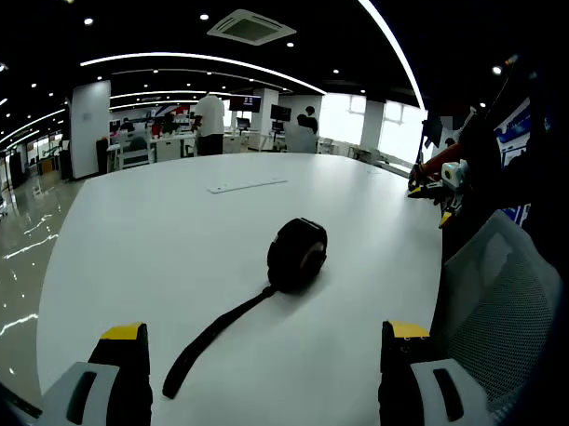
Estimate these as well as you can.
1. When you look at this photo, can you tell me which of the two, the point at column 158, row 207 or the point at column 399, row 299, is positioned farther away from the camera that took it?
The point at column 158, row 207 is the farther one.
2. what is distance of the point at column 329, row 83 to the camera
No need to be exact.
I'd say 5029 millimeters.
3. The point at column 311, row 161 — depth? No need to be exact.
Estimated at 1139 millimeters.
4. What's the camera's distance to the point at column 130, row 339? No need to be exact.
Looks like 58 millimeters.
